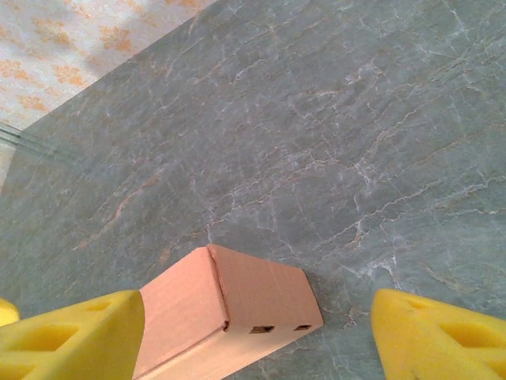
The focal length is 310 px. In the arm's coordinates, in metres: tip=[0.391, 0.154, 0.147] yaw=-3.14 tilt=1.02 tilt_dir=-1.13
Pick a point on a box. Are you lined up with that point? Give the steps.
Box: at (224, 308)
Where the gripper would land if it went straight down: (375, 316)
Error right in the picture ≈ -0.035 m
Error up in the picture ≈ 0.001 m
Picture right, in the arm's axes = (cos(yaw), sin(yaw)) = (cos(-3.14), sin(-3.14)) = (-1.000, -0.002)
Picture up, in the arm's axes = (-sin(yaw), cos(yaw)) = (0.002, -1.000)
Move = error right × picture right + error up × picture up = -0.035 × (-1.000, -0.002) + 0.001 × (0.002, -1.000) = (0.035, -0.001) m
Target = tip + move = (0.391, 0.154) + (0.035, -0.001) = (0.426, 0.153) m
Distance to move = √(0.035² + (-0.001)²) = 0.035 m
Lined up (within 0.02 m)? 0.035 ≥ 0.02, so no
